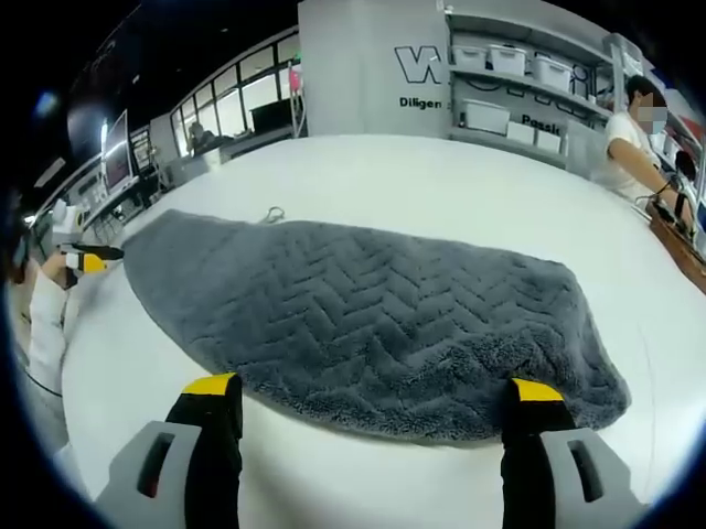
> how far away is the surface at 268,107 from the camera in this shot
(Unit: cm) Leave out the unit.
289.4
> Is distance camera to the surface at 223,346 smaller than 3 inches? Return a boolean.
false
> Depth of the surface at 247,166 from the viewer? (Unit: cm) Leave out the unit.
61.7
